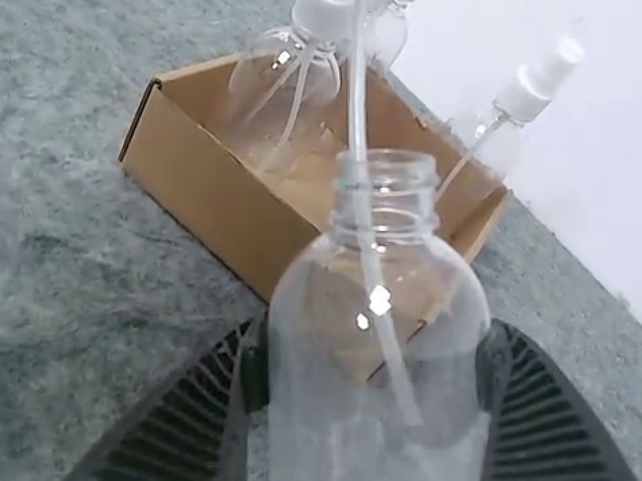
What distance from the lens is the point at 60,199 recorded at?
250 millimetres

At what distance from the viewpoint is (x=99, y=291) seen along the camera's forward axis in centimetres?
23.3

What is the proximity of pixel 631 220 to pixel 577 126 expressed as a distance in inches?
3.02

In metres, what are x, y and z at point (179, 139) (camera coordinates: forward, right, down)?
(0.251, -0.058, -0.041)

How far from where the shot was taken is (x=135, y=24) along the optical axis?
0.36m

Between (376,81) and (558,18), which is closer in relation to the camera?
(376,81)

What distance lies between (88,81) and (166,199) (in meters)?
0.08

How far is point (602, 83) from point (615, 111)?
0.02 meters

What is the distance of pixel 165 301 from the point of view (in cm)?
24.4

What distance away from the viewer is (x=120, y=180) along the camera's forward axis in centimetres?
27.2

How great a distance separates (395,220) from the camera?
0.12m

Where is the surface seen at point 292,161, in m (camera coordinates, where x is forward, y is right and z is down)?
(0.304, -0.014, -0.040)

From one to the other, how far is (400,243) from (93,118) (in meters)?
0.21

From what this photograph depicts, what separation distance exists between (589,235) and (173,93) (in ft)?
1.05

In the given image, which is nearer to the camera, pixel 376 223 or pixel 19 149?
pixel 376 223

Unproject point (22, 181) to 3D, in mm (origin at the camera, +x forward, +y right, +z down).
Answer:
(247, -116, -23)

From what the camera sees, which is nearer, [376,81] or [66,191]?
[66,191]

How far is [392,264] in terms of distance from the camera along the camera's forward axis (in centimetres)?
12.3

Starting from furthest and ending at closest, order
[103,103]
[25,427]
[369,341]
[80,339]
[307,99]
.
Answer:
[103,103] → [307,99] → [80,339] → [25,427] → [369,341]

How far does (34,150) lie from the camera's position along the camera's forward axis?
25.9 centimetres

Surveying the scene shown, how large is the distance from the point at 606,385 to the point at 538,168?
0.17 meters

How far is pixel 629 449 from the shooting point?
325 mm

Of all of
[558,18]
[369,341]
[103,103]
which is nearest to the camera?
[369,341]
